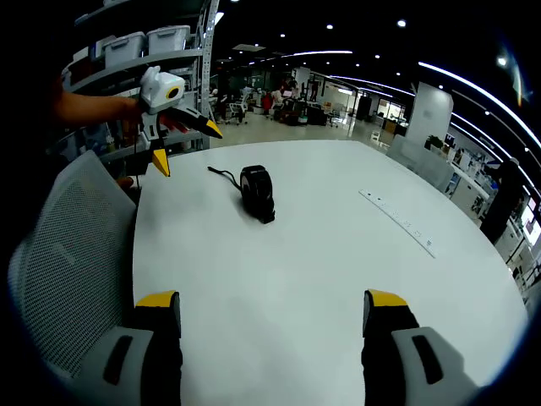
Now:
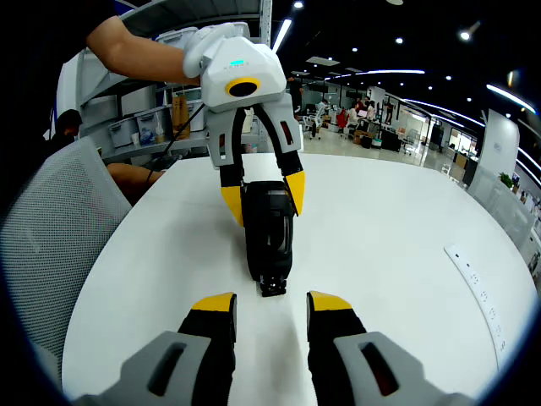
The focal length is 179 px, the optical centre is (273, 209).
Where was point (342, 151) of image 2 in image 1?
[270, 134]
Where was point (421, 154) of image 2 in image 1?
[348, 124]
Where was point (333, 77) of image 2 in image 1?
[258, 61]
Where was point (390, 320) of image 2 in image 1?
[330, 225]
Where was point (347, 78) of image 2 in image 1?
[272, 61]
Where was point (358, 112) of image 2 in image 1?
[283, 93]
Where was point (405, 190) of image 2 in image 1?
[328, 160]
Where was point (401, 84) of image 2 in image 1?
[328, 62]
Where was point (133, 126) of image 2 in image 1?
[78, 139]
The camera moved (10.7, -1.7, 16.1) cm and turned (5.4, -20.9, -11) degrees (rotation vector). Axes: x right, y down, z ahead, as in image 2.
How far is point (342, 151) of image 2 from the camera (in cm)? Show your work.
Same point in image 1: (270, 134)
Lens distortion: too large to triangulate
Estimated depth ≈ 321.8 cm
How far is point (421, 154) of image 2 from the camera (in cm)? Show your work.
Same point in image 1: (348, 124)
Lens distortion: too large to triangulate
Estimated depth ≈ 366.4 cm
